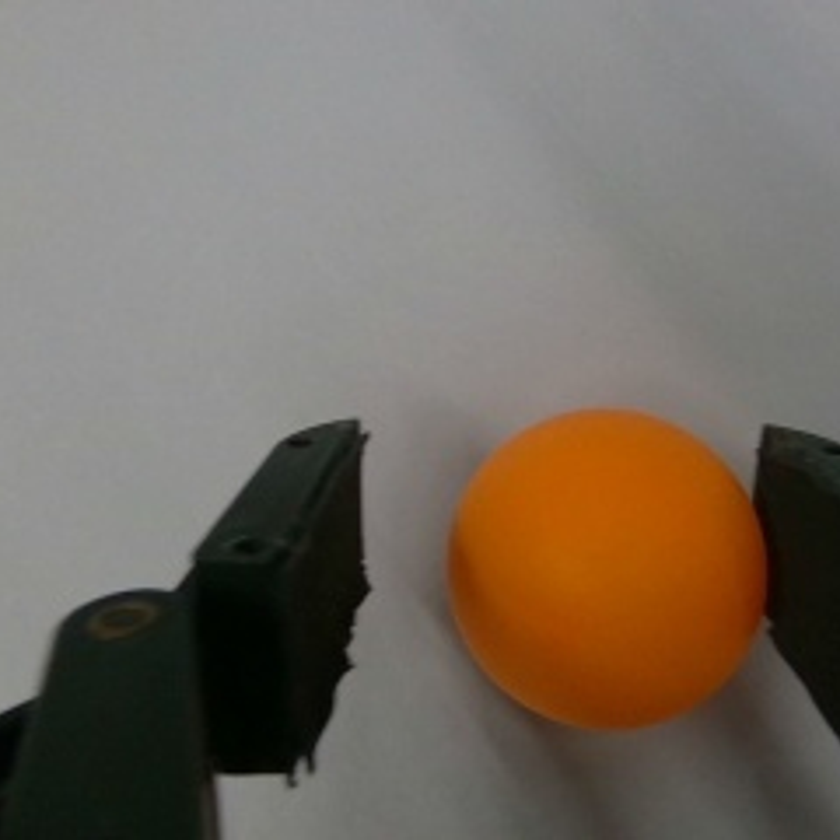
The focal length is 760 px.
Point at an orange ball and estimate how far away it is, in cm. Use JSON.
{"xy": [610, 551], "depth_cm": 9.4}
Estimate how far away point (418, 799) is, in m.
0.119
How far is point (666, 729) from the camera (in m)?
0.118
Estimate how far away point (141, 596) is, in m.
0.066
